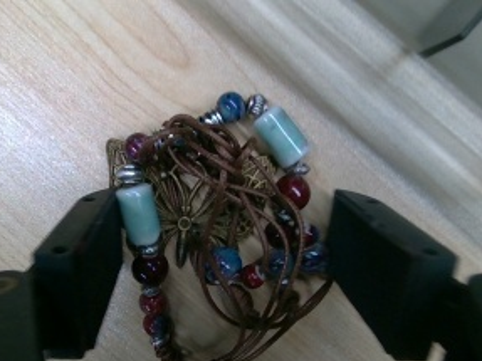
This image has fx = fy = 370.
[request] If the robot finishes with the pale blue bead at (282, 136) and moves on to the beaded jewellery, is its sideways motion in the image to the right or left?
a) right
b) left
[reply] b)
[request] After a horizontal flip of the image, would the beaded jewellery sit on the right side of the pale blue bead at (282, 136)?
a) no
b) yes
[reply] b)
